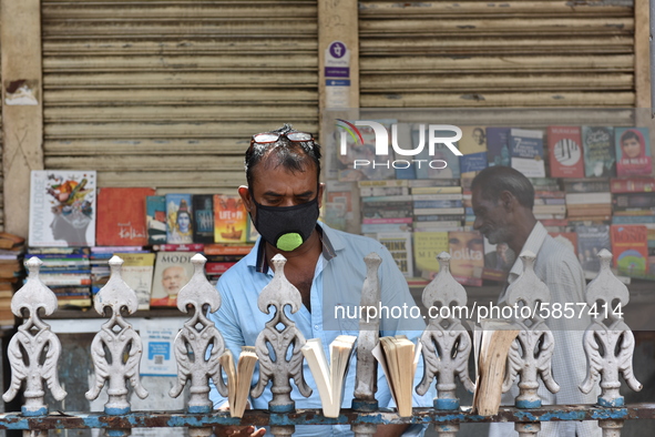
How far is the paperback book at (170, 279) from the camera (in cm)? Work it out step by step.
Edges: (172, 251), (172, 307)
Real span: about 34.1 cm
Apparent span = 307 - 251 = 56 px
Focal length: about 760 px
Depth = focal length * real span / apparent span = 760 * 34.1 / 56 = 462.8 cm
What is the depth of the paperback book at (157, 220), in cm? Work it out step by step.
Edges: (155, 195), (157, 244)
Real span: about 30.5 cm
Apparent span = sqrt((157 - 155)^2 + (244 - 195)^2) = 49 px
Depth = focal length * real span / apparent span = 760 * 30.5 / 49 = 473.1 cm
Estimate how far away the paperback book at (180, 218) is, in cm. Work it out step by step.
Edges: (178, 193), (180, 243)
Real span: about 31.3 cm
Apparent span = sqrt((180 - 178)^2 + (243 - 193)^2) = 50 px
Depth = focal length * real span / apparent span = 760 * 31.3 / 50 = 475.8 cm
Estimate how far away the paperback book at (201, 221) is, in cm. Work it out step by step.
Edges: (202, 194), (204, 243)
Real span: about 30.6 cm
Apparent span = sqrt((204 - 202)^2 + (243 - 194)^2) = 49 px
Depth = focal length * real span / apparent span = 760 * 30.6 / 49 = 474.6 cm
